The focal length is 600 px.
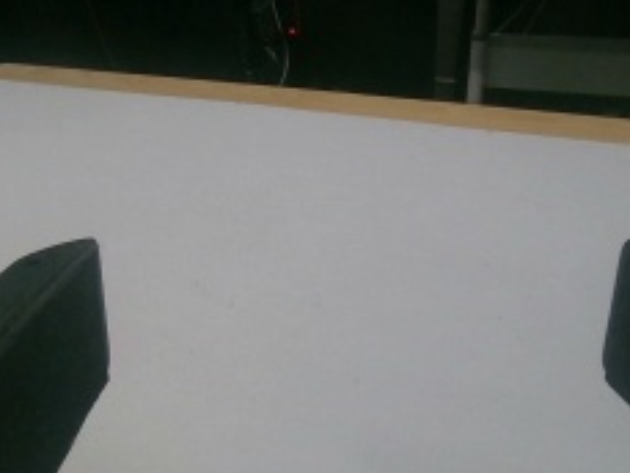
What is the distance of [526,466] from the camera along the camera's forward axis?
7.42 inches

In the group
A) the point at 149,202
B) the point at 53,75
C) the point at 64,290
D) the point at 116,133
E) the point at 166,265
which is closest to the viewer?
the point at 64,290

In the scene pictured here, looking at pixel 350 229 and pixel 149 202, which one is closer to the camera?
pixel 350 229

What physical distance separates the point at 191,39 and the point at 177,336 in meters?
1.577

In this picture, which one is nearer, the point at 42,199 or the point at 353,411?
the point at 353,411

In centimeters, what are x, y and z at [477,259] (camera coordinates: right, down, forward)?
(7.6, 1.1, 28.5)

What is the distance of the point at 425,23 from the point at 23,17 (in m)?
1.134

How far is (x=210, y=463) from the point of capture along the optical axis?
191 mm

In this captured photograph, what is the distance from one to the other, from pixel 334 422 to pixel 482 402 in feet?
0.172

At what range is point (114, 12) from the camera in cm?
163.8

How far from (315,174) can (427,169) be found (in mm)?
69

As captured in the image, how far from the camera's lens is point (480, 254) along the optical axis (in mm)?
289

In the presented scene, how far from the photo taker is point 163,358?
0.233 m

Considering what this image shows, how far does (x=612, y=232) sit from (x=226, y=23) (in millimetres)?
1505

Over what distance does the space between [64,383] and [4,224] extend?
28.6 centimetres

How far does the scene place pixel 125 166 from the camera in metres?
0.389

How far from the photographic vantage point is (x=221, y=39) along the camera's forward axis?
5.437ft

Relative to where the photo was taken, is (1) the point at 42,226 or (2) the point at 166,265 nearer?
(2) the point at 166,265

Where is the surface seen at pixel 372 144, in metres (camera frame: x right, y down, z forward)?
(0.038, -0.062, 0.404)

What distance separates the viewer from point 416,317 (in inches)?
9.88

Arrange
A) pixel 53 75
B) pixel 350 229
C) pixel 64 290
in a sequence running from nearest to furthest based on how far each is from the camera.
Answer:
pixel 64 290 < pixel 350 229 < pixel 53 75

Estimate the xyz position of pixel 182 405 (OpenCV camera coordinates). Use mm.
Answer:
(-47, 60, 211)

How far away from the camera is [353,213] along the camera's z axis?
1.068ft
